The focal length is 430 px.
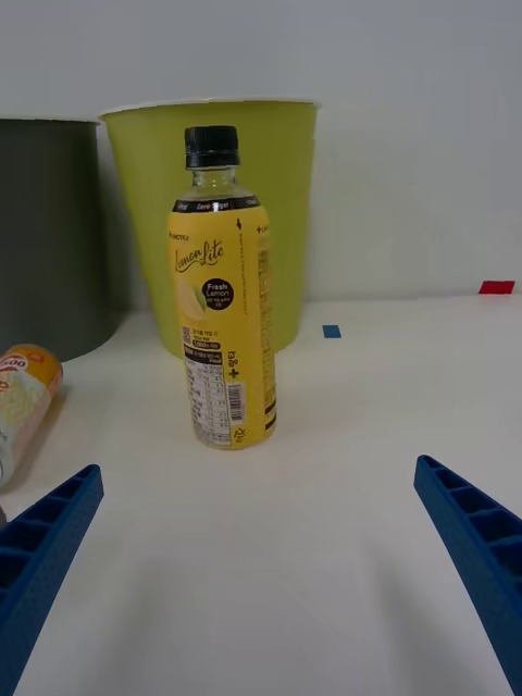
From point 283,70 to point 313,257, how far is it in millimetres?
212

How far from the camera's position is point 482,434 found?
0.308 m

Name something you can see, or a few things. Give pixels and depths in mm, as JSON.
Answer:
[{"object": "light green bin", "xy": [278, 196], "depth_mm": 368}, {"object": "orange-and-white can", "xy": [22, 398], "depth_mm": 303}, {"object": "gray bin", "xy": [49, 234], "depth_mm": 393}, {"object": "yellow-labelled plastic bottle", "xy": [222, 291], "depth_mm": 249}]

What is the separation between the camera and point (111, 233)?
1.730 feet

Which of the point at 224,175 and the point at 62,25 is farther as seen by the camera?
the point at 62,25

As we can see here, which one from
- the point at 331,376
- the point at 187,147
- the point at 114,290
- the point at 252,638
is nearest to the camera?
the point at 252,638

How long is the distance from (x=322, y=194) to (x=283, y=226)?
166mm

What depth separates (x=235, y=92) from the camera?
46.8 cm

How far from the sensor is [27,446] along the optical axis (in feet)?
1.047

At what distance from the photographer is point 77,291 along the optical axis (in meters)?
0.436

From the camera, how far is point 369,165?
50.5 cm

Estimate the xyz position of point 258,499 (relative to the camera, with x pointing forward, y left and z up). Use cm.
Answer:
(26.1, 0.1, -9.3)

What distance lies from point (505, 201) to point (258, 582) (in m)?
0.530

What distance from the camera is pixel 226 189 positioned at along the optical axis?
0.241 meters

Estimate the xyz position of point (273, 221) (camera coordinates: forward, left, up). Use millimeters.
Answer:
(375, -12, 112)

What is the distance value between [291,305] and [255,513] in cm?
24.0

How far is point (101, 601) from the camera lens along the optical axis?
0.205 m

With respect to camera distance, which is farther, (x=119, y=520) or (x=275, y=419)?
(x=275, y=419)
